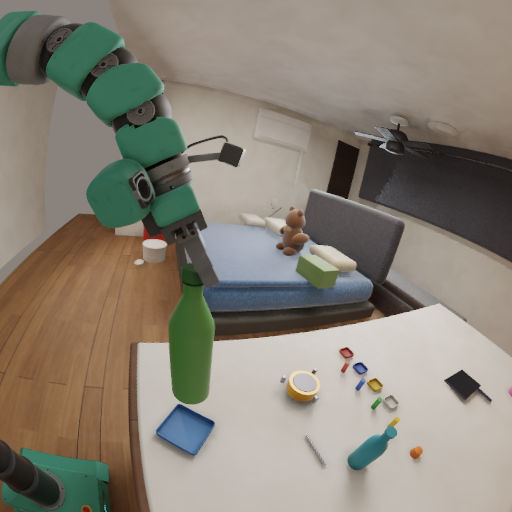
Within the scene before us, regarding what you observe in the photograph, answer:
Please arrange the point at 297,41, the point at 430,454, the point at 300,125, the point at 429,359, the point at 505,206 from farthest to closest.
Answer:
1. the point at 300,125
2. the point at 505,206
3. the point at 297,41
4. the point at 429,359
5. the point at 430,454

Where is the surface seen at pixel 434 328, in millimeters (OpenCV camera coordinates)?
(1184, 481, 1215)

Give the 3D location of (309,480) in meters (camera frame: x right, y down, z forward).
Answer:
(0.134, 0.564, 0.396)

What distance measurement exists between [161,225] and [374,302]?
335.6cm

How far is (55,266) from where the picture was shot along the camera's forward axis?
2.24 metres

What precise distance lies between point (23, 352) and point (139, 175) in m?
2.06

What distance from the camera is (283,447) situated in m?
0.49

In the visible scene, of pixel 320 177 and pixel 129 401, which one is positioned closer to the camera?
pixel 129 401

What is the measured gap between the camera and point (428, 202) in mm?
3014

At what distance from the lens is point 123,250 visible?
312.8 cm

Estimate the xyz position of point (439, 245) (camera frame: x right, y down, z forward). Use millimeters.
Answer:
(2925, -167, 3000)

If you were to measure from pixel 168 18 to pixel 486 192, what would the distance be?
414.5 centimetres

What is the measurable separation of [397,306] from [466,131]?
8.017 feet

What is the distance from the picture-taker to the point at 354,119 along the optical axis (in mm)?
3288

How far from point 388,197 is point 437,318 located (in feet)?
10.04

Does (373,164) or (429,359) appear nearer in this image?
(429,359)

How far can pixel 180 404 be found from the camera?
1.796ft

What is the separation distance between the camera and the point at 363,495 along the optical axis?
33.9 centimetres

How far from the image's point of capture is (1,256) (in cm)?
176.8

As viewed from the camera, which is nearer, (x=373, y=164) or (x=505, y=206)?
(x=505, y=206)

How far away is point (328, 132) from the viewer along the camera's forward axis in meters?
4.20

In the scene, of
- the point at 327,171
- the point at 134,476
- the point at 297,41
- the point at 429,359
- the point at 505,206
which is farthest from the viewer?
the point at 327,171

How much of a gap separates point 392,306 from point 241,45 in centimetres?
349.2
